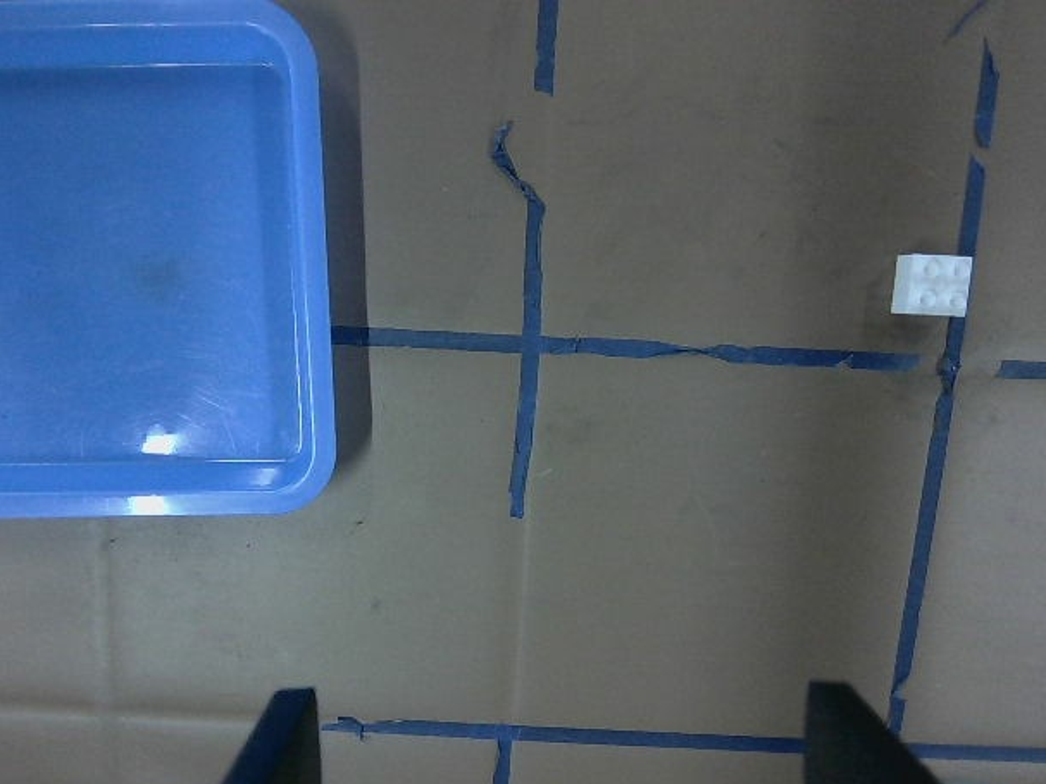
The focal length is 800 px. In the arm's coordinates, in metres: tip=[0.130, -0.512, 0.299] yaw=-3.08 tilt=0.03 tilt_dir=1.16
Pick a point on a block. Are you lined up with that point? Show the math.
Block: at (933, 283)
Where the gripper would land: (526, 454)
Offset right in the picture ≈ 0.217 m
Offset up in the picture ≈ 0.094 m
Picture right, in the arm's axes = (cos(yaw), sin(yaw)) = (cos(-3.08), sin(-3.08)) = (-0.998, -0.062)
Picture up, in the arm's axes = (-sin(yaw), cos(yaw)) = (0.062, -0.998)
Move = offset right × picture right + offset up × picture up = 0.217 × (-0.998, -0.062) + 0.094 × (0.062, -0.998) = (-0.211, -0.107) m
Goal = tip + move = (0.130, -0.512) + (-0.211, -0.107) = (-0.081, -0.619) m
Length of the move = √((-0.211)² + (-0.107)²) = 0.237 m
Lined up (within 0.02 m)? 0.237 ≥ 0.02, so no
